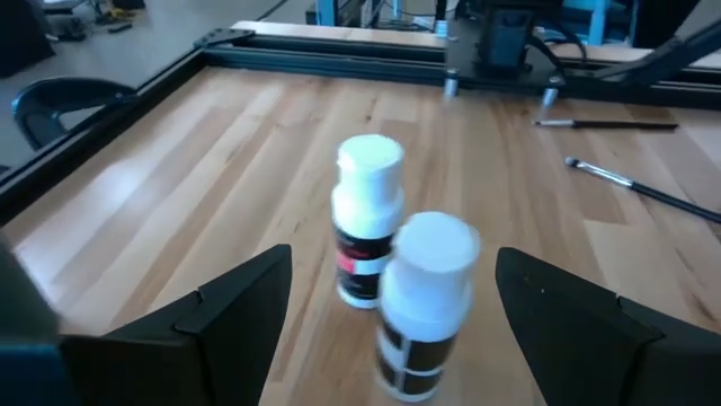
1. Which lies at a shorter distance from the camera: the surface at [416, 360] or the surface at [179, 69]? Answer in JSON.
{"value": "surface at [416, 360]"}
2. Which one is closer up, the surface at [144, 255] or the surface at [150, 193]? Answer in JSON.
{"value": "surface at [144, 255]"}
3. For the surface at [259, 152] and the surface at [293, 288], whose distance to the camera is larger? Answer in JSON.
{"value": "surface at [259, 152]"}
